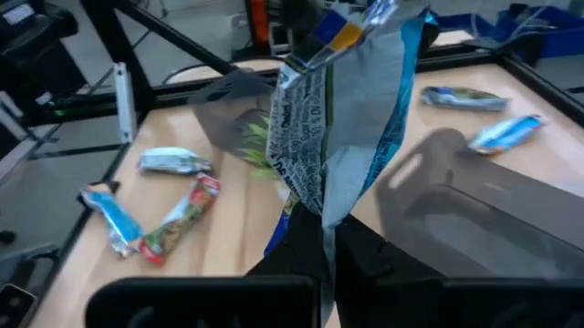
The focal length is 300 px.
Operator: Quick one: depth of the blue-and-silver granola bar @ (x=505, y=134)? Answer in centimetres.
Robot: About 41.5 centimetres.
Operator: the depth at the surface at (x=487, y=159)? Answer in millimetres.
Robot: About 403 millimetres.
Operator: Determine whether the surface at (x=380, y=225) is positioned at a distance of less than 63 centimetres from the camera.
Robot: Yes.
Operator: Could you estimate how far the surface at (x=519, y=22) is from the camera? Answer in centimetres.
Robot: About 229.7 centimetres.
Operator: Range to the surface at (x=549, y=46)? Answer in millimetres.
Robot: About 2172 millimetres.
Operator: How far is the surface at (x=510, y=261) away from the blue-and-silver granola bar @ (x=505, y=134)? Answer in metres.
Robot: About 0.202 metres.
